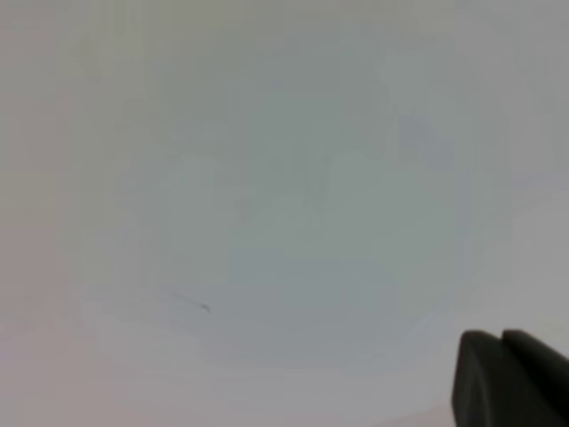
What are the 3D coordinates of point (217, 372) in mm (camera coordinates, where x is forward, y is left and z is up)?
(346, 37, -91)

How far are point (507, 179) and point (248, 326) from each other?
7.14 inches

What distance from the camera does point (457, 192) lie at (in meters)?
0.328

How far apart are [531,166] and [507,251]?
0.053 metres

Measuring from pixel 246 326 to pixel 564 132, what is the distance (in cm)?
22.4

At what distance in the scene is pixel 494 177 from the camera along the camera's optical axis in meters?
0.327

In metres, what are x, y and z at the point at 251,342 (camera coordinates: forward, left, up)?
(0.343, 0.015, -0.072)

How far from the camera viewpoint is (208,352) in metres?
0.343

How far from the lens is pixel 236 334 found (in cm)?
34.1

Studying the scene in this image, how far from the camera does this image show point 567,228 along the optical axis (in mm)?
334

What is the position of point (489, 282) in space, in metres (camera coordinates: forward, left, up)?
(0.339, -0.134, -0.033)

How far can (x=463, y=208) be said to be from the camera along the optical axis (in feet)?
1.082

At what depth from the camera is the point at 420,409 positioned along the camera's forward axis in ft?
1.164

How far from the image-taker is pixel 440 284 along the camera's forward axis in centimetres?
33.8

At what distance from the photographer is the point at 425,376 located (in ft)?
1.150

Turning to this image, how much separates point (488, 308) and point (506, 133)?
0.108 meters

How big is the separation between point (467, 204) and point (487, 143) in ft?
0.122
